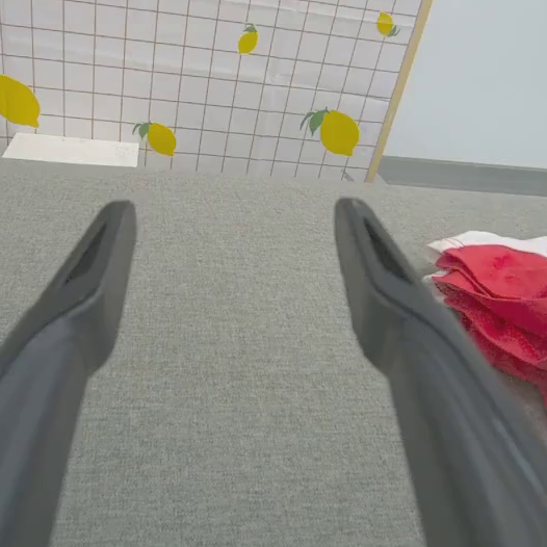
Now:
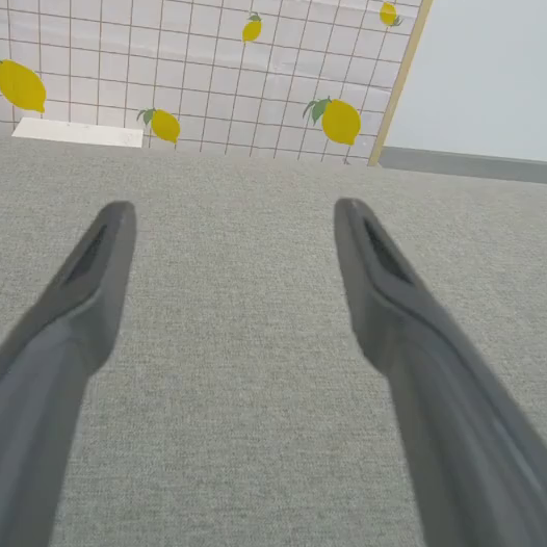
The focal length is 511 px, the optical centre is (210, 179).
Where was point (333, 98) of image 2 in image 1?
[330, 109]
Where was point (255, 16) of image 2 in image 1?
[251, 27]
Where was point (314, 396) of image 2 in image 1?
[321, 441]
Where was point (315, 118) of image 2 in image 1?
[313, 129]
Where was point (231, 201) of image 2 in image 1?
[229, 224]
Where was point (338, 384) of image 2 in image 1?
[346, 426]
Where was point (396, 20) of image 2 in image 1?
[393, 30]
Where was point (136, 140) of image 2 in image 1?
[132, 155]
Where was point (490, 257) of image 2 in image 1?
hidden
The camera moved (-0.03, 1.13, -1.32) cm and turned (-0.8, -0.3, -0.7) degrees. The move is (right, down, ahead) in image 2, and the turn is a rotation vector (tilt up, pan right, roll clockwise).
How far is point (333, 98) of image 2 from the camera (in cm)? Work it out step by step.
Same point in image 1: (330, 109)
Lens distortion: small
With the camera's turn undone = (330, 109) rotated by (0.8, 0.3, 0.7) degrees = (334, 103)
Disparity in y = 103 - 98 = 5 px, too small to triangulate
Depth ≈ 95.2 cm
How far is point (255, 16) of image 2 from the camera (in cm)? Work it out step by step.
Same point in image 1: (251, 27)
Lens distortion: small
With the camera's turn undone = (251, 27) rotated by (0.8, 0.3, 0.7) degrees = (256, 20)
Disparity in y = 20 - 16 = 4 px, too small to triangulate
Depth ≈ 86.5 cm
